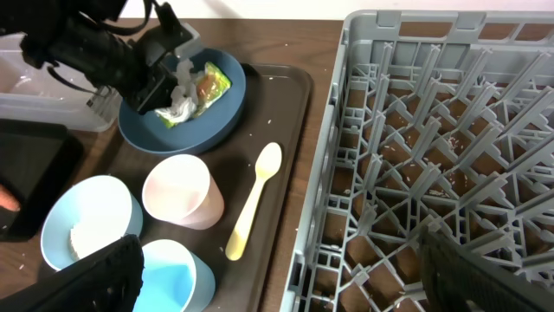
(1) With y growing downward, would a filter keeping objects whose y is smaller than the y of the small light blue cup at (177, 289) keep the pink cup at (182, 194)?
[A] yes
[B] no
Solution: [A]
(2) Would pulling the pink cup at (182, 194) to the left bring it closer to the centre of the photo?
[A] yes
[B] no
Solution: [B]
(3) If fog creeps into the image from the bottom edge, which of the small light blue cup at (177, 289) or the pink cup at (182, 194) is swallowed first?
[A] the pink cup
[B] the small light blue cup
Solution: [B]
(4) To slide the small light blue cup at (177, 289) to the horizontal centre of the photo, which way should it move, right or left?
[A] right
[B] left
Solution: [A]
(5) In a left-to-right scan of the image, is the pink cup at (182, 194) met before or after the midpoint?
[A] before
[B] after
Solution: [A]
